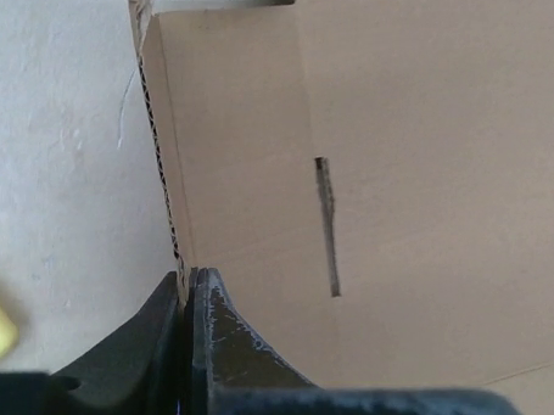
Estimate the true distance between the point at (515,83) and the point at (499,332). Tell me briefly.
Best guess: 11.4 cm.
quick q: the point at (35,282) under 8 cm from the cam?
No
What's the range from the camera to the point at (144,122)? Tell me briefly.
Around 20.7 cm.
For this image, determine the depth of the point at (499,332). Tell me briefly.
About 25.3 cm.
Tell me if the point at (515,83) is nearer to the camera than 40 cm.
Yes
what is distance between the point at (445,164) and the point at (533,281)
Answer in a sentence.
They're about 7.2 cm apart.
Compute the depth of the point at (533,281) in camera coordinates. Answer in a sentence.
It's roughly 25.6 cm from the lens.
